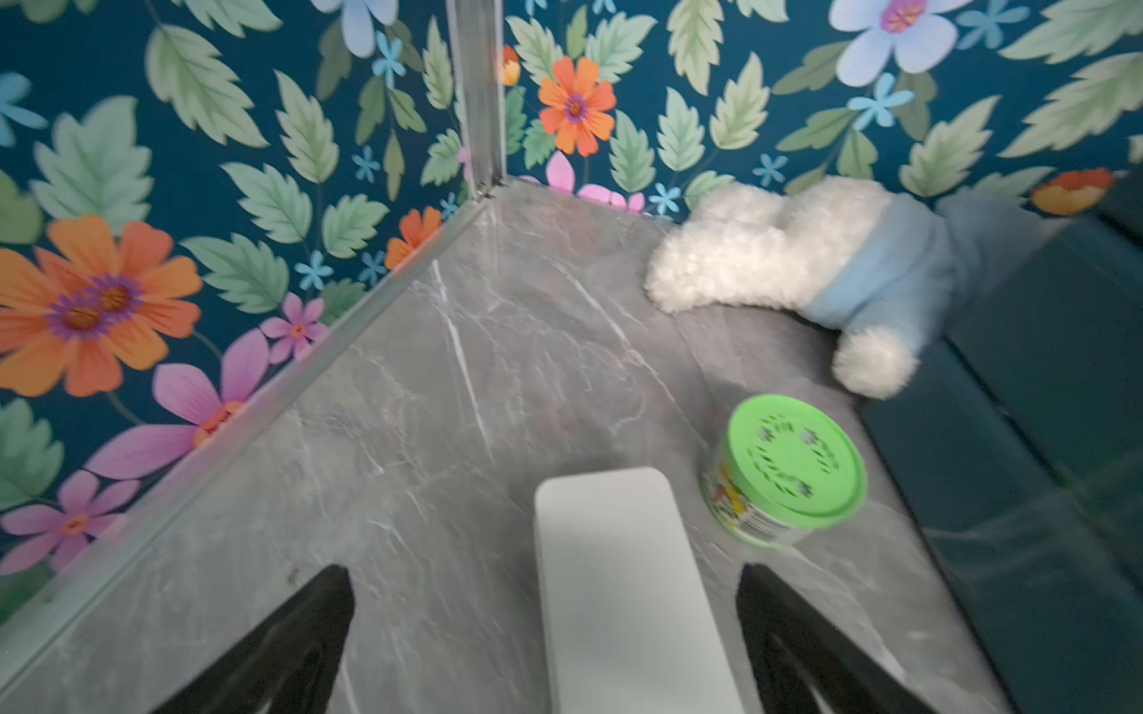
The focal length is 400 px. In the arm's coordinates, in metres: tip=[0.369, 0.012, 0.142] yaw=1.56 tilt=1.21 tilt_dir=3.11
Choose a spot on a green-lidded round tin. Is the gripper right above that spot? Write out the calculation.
Green-lidded round tin: pixel (783, 477)
Spot straight below the gripper: (536, 669)
Error right in the image ~ 0.123 m
Error up in the image ~ 0.069 m
Image right, in the arm's axes = (cos(yaw), sin(yaw)) = (cos(1.56), sin(1.56)) = (0.011, 1.000)
Image up, in the arm's axes = (-sin(yaw), cos(yaw)) = (-1.000, 0.011)
Move = error right * image right + error up * image up = 0.123 * (0.011, 1.000) + 0.069 * (-1.000, 0.011) = (-0.068, 0.124) m
New position = tip + move = (0.369, 0.012) + (-0.068, 0.124) = (0.301, 0.136) m
Length of the move = sqrt((-0.068)**2 + 0.124**2) = 0.141 m
Lined up (within 0.02 m)? 0.141 >= 0.02, so no
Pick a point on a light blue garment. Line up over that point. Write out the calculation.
Light blue garment: pixel (930, 261)
Spot straight below the gripper: (536, 669)
Error right in the image ~ 0.244 m
Error up in the image ~ 0.187 m
Image right, in the arm's axes = (cos(yaw), sin(yaw)) = (cos(1.56), sin(1.56)) = (0.011, 1.000)
Image up, in the arm's axes = (-sin(yaw), cos(yaw)) = (-1.000, 0.011)
Move = error right * image right + error up * image up = 0.244 * (0.011, 1.000) + 0.187 * (-1.000, 0.011) = (-0.184, 0.246) m
New position = tip + move = (0.369, 0.012) + (-0.184, 0.246) = (0.185, 0.258) m
Length of the move = sqrt((-0.184)**2 + 0.246**2) = 0.307 m
Lined up already (within 0.02 m)? 0.307 >= 0.02, so no
